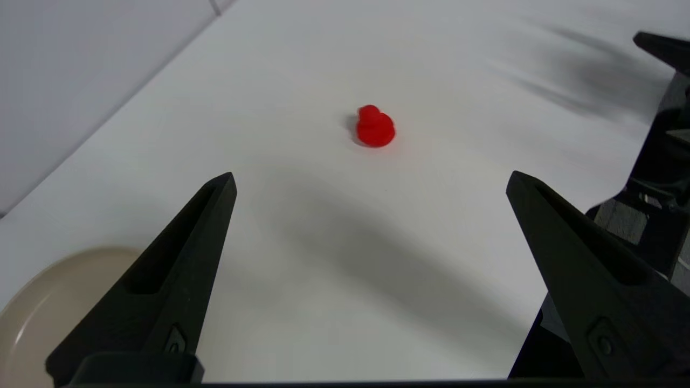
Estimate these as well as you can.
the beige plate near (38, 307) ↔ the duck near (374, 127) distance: 16.4 inches
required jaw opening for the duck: 1.9 inches
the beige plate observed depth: 14.6 inches
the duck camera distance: 16.0 inches
